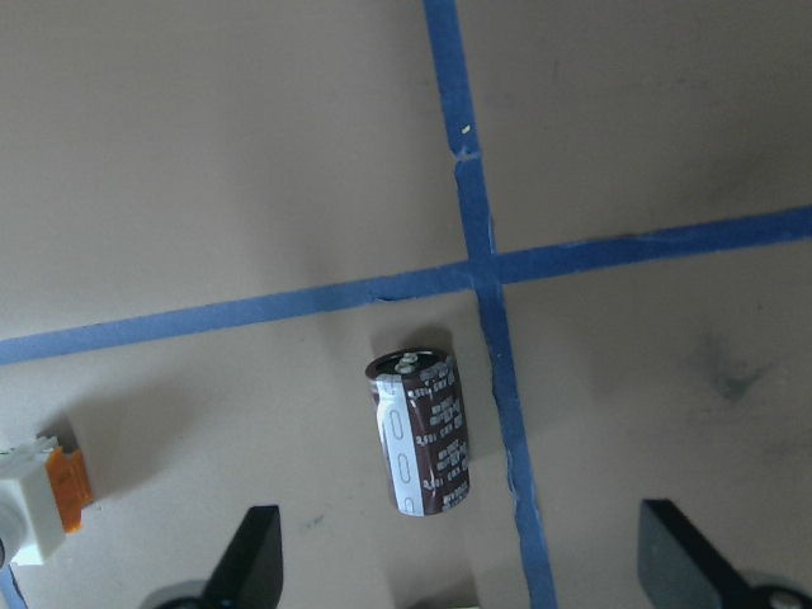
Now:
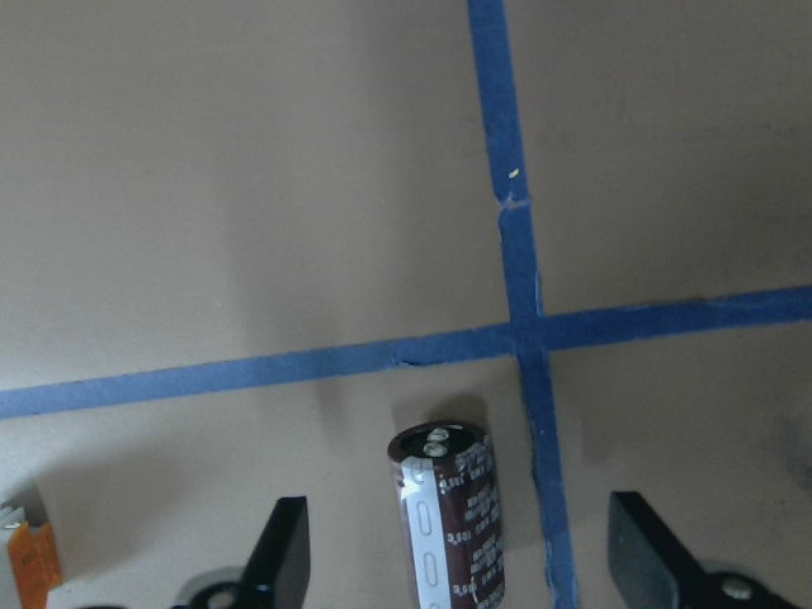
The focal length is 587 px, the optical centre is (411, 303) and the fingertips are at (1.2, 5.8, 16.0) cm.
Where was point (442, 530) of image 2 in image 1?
[412, 434]
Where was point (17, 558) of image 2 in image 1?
[53, 477]
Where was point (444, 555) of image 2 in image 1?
[414, 455]
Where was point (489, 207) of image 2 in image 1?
[445, 160]
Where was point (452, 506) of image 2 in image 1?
[419, 413]
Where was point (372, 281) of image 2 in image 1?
[348, 228]
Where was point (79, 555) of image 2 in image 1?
[106, 476]
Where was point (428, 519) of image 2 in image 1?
[399, 425]
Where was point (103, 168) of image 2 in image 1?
[111, 135]
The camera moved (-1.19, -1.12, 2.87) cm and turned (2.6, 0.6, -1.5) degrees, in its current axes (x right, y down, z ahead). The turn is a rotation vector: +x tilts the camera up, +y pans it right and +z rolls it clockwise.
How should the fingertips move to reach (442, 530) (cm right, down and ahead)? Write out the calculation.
Match in image 1: (412, 434)
Lens distortion: small
Corrected for the turn = (412, 434) rotated by (-2.6, -0.6, 1.5) degrees = (402, 462)
Disparity in y = 462 − 530 = -68 px
Pixels from centre = 462 − 303 = 159 px
Depth = (focal length × move down − pixels from centre × move ahead) ÷ disparity = (587 × (-1.12) − 159 × 2.87) ÷ (-68) = (-657.44 − 456.33) ÷ (-68) = -1113.77 ÷ (-68) = 16.4 cm
Right of the camera = (x − centre x) × depth ÷ focal length = (442 − 411) × 16.4 ÷ 587 = 0.9 cm
Down from the camera = (y − centre y) × depth ÷ focal length = (530 − 303) × 16.4 ÷ 587 = 6.3 cm
From the fingertips = (right, down, depth) − fingertips = (0.9, 6.3, 16.4) − (1.2, 5.8, 16.0) = (-0.3, 0.5, 0.4) cm
Would the fingertips close on that exact spot? yes
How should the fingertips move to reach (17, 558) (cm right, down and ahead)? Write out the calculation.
Match in image 1: (53, 477)
Lens distortion: small
Corrected for the turn = (53, 477) rotated by (-2.6, -0.6, 1.5) degrees = (34, 498)
Disparity in y = 498 − 558 = -60 px
Pixels from centre = 498 − 303 = 195 px
Depth = (focal length × move down − pixels from centre × move ahead) ÷ disparity = (587 × (-1.12) − 195 × 2.87) ÷ (-60) = (-657.44 − 559.65) ÷ (-60) = -1217.09 ÷ (-60) = 20.3 cm
Right of the camera = (x − centre x) × depth ÷ focal length = (17 − 411) × 20.3 ÷ 587 = -13.6 cm
Down from the camera = (y − centre y) × depth ÷ focal length = (558 − 303) × 20.3 ÷ 587 = 8.8 cm
From the fingertips = (right, down, depth) − fingertips = (-13.6, 8.8, 20.3) − (1.2, 5.8, 16.0) = (-14.8, 3.0, 4.3) cm
Would the fingertips close on that exact spot? no
